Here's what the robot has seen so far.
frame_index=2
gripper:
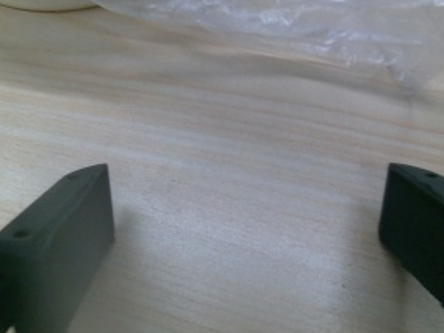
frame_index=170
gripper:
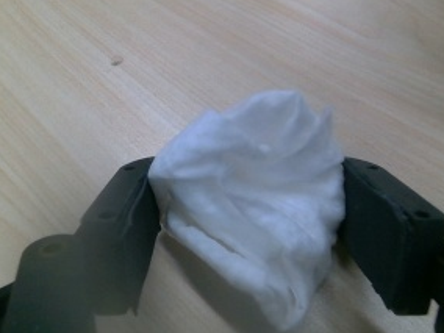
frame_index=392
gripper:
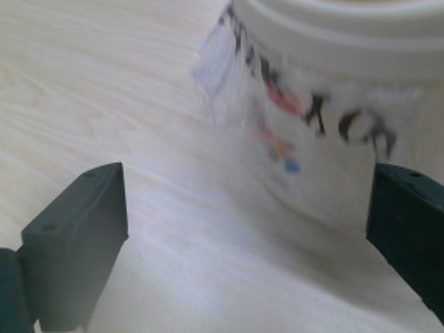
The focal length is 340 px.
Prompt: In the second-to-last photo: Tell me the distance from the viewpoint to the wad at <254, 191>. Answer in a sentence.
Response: The depth is 8.7 cm.

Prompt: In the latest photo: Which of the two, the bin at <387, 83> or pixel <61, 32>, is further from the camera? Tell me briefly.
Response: Probably pixel <61, 32>.

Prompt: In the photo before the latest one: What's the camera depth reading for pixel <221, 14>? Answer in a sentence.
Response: The depth is 16.8 cm.

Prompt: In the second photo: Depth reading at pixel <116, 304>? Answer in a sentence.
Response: That's 6.9 cm.

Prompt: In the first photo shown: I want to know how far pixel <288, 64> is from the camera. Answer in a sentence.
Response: Its depth is about 14.6 cm.

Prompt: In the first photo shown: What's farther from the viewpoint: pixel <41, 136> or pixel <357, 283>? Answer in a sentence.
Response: Pixel <41, 136> is the farther one.

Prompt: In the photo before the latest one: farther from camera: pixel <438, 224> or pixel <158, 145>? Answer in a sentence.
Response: Pixel <158, 145>, it's more distant.

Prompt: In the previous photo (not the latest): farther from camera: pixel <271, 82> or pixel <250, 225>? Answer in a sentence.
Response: It's pixel <271, 82>.

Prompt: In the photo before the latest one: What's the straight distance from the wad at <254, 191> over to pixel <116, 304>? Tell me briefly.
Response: Close to 4.1 cm.

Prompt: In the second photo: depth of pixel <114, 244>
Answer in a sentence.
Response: Its depth is about 6.4 cm.

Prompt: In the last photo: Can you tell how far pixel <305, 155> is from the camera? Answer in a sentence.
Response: It's about 16.3 cm away.

